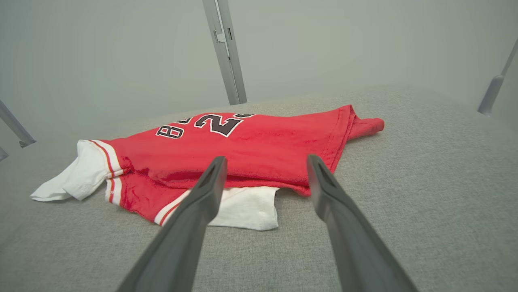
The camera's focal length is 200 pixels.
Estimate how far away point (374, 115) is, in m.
0.333
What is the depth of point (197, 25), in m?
0.640
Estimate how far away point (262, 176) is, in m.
0.217
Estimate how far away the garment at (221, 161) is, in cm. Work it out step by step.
Actual span ≈ 38.7 cm
Edges: (107, 184), (381, 130)
Span in the image = √((381 − 107)² + (184 − 130)²) = 279 px
Depth = focal length × actual span ÷ span in the image = 200 × 38.7 ÷ 279 = 27.7 cm
